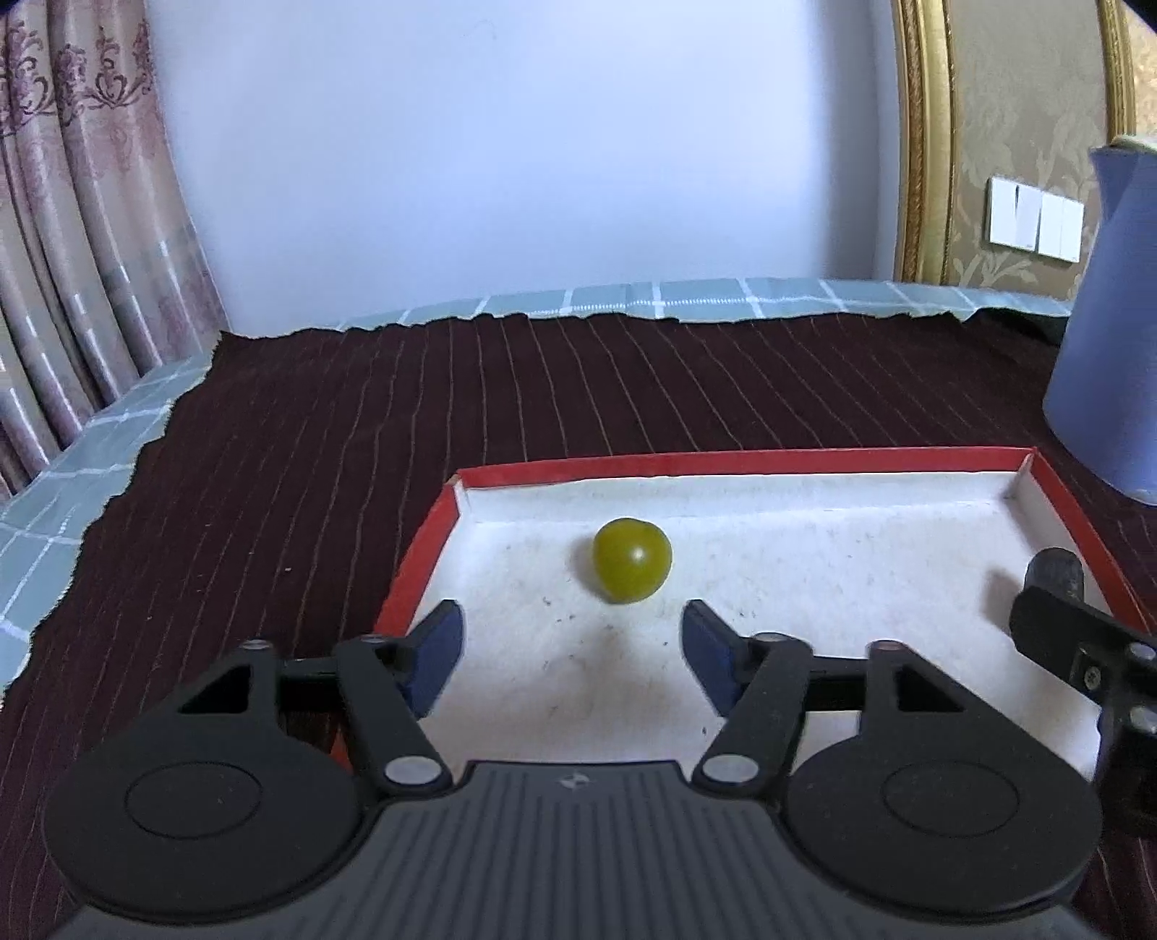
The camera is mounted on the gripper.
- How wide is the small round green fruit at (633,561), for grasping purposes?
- About 1.3 inches
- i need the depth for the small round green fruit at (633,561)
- About 8.2 inches
